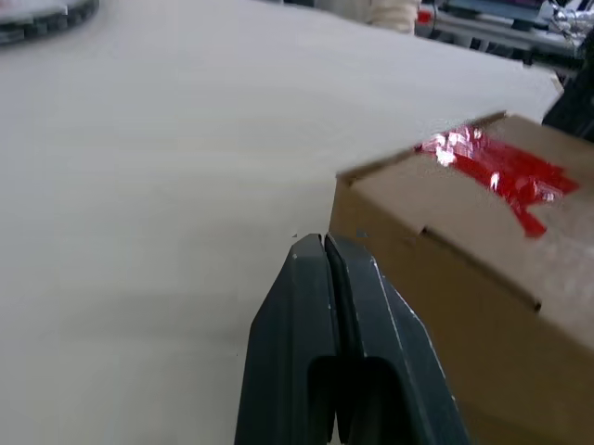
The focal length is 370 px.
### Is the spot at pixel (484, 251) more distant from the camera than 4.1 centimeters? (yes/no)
Yes.

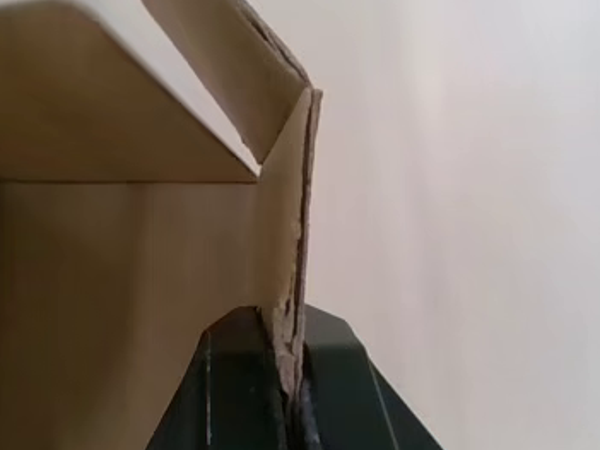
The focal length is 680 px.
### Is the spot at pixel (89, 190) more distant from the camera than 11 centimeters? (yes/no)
Yes.

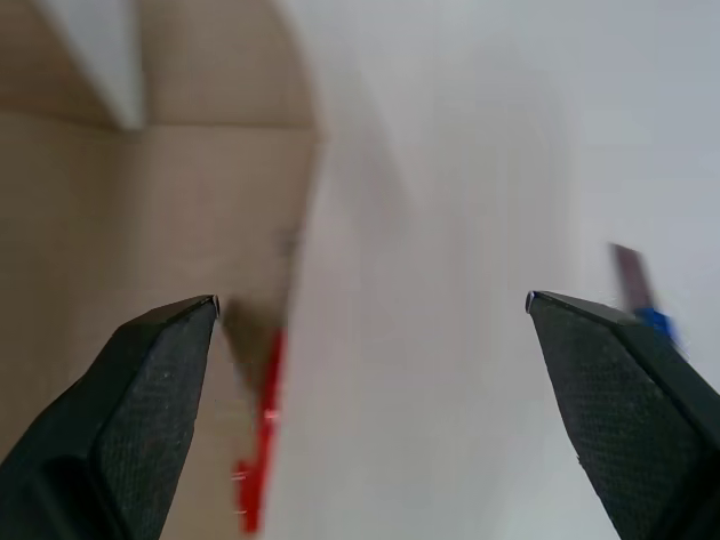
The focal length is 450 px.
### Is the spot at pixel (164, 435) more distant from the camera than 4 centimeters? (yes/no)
Yes.

